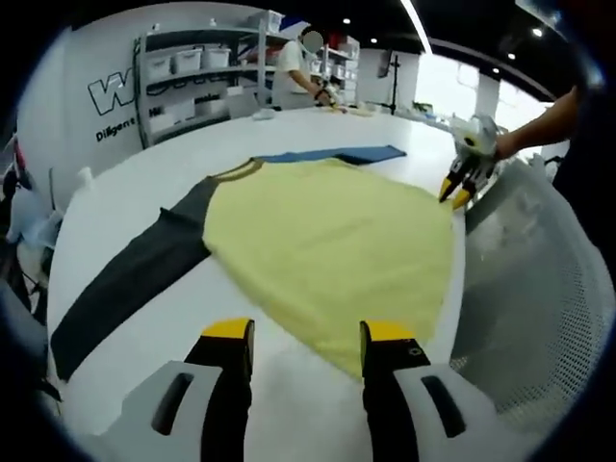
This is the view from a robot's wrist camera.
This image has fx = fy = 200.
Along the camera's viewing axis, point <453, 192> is 15.0 inches out.
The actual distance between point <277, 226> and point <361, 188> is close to 7.1 inches.
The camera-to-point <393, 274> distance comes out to 8.1 inches.
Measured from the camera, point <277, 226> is 10.2 inches away.
